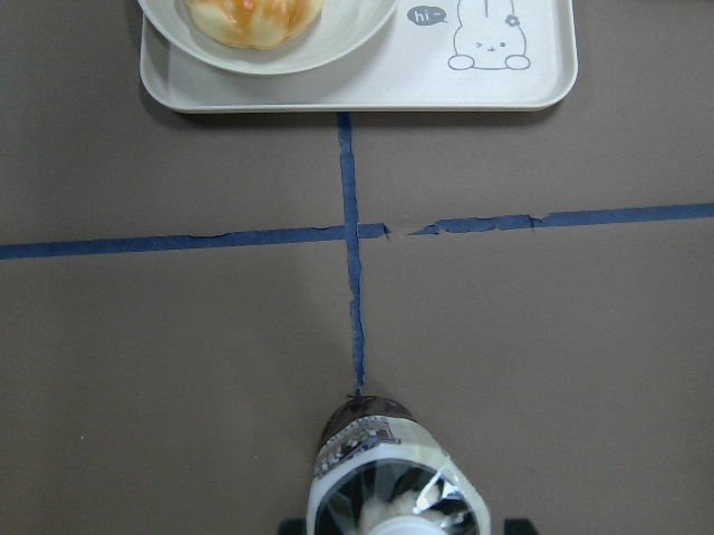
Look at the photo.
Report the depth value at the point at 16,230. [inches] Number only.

14.0

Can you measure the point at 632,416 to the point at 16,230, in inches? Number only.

17.2

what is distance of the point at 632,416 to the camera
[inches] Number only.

13.5

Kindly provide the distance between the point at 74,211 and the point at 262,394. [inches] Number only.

7.2

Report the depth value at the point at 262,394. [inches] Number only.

13.4

